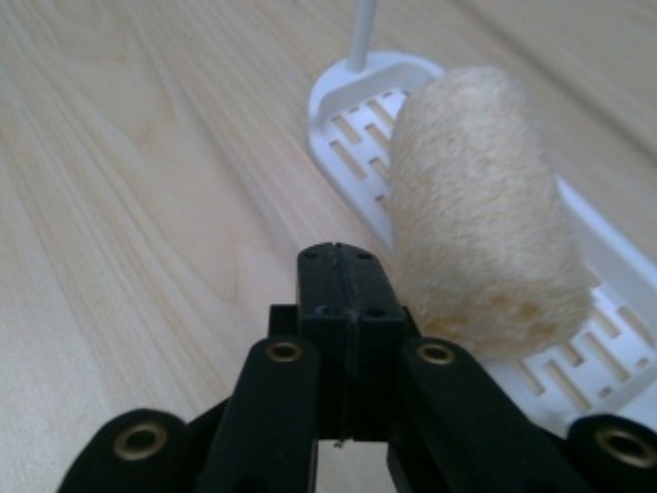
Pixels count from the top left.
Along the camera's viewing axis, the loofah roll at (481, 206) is 0.122 meters out.
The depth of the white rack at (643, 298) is 0.159 meters.
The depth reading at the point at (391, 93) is 0.202 meters.
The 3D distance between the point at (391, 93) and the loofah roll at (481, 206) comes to 0.100 meters.
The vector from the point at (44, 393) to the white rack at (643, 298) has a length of 0.198 meters.
